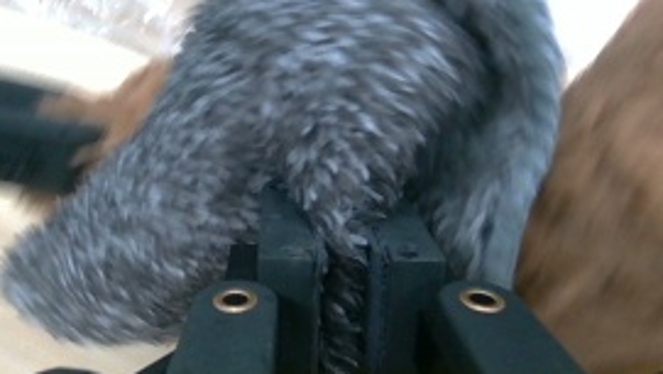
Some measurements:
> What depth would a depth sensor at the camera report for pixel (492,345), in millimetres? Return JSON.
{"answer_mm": 63}
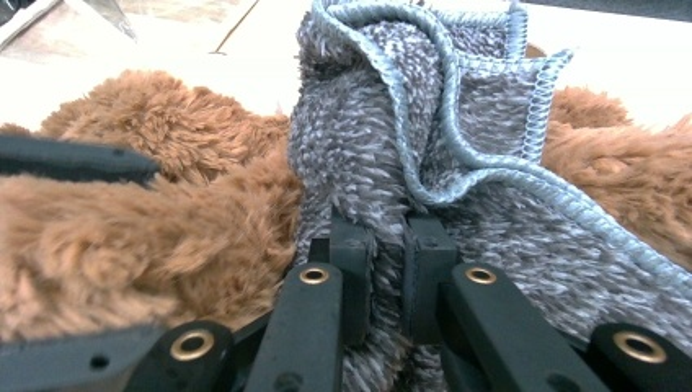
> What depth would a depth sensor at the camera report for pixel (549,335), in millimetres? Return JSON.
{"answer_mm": 54}
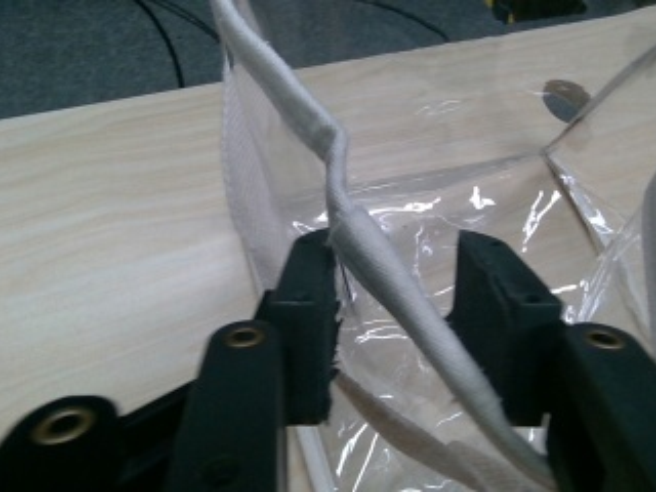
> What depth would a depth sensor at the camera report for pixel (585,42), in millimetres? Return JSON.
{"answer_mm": 407}
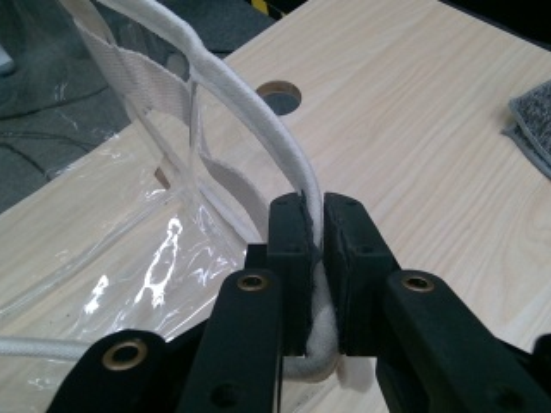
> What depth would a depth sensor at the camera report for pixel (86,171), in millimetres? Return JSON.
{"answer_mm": 350}
